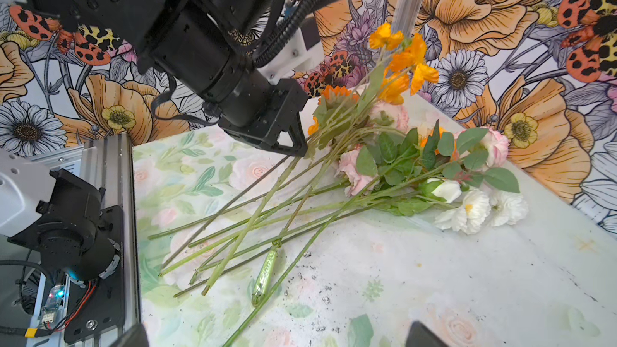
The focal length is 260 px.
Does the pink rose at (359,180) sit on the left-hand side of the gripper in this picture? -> No
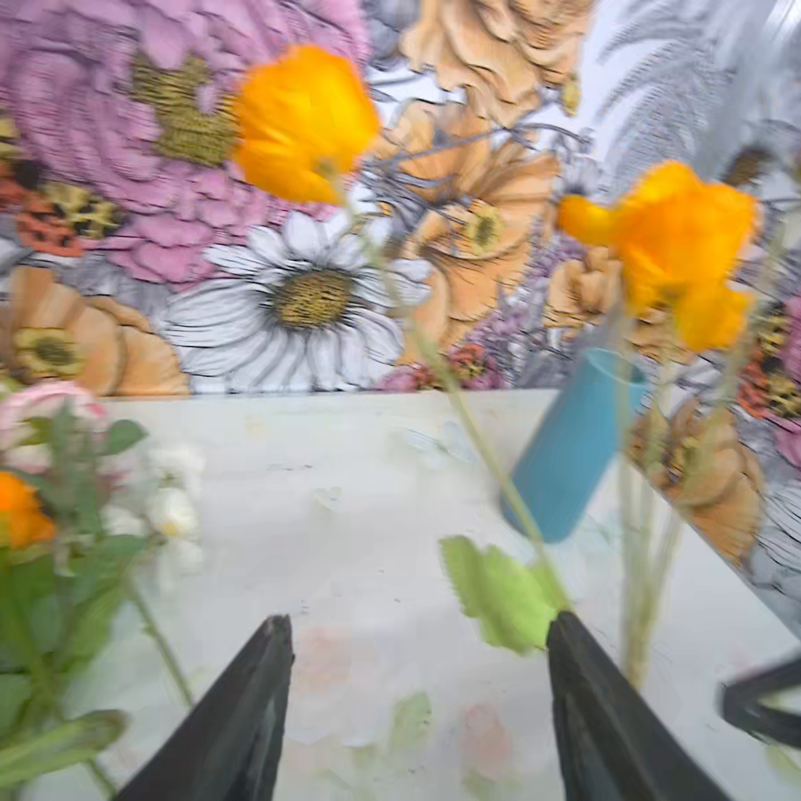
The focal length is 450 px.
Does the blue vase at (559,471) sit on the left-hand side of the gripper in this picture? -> No
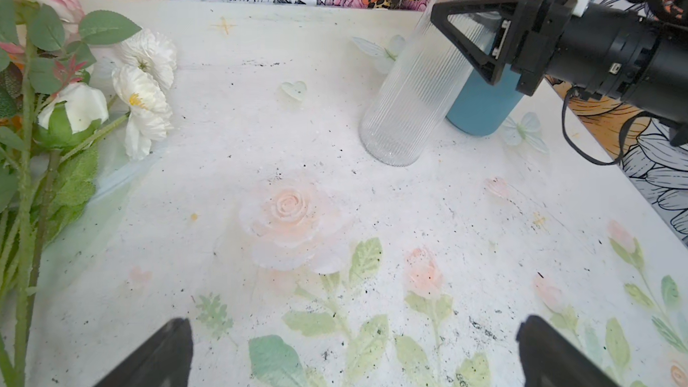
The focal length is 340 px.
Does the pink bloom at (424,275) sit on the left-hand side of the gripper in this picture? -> No
